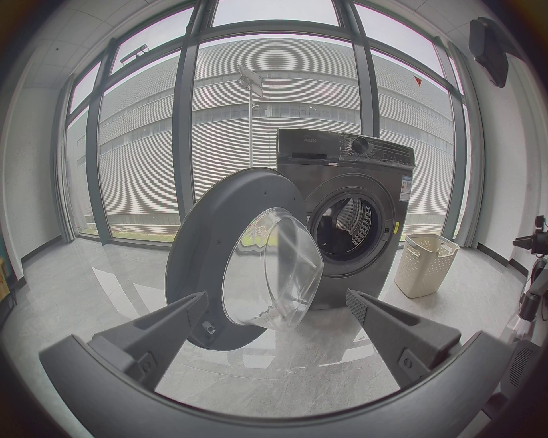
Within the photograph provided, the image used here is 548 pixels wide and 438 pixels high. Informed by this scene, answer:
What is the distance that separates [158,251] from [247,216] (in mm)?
1501

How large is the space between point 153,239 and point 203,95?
1.48 m

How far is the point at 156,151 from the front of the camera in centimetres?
102.7

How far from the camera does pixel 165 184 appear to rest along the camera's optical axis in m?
1.13

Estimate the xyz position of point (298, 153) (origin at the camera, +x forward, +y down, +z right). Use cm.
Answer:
(45.5, -21.2, 8.3)

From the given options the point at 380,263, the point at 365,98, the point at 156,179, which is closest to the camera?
the point at 380,263

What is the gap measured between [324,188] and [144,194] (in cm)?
158.4

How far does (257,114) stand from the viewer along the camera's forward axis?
0.97 m

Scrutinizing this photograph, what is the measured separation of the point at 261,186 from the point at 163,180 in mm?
1317

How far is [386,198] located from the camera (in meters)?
0.50

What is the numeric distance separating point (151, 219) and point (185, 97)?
3.853ft

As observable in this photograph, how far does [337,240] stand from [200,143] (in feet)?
3.91

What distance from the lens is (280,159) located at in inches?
18.36

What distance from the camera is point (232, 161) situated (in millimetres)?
1081

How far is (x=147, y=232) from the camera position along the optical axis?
4.287 feet

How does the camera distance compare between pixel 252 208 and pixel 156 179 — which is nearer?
pixel 252 208

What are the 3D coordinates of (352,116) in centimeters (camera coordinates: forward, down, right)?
(94.6, -81.6, 63.0)

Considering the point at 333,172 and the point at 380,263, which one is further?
the point at 380,263

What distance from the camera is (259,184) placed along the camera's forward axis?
0.26 m

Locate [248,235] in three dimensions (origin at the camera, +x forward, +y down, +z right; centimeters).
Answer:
(25.4, 2.9, -4.2)

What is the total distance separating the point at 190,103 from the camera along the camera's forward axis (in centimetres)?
90.2

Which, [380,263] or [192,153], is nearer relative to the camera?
[380,263]

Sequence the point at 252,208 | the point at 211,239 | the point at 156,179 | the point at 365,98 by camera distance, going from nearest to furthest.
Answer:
the point at 211,239 < the point at 252,208 < the point at 365,98 < the point at 156,179
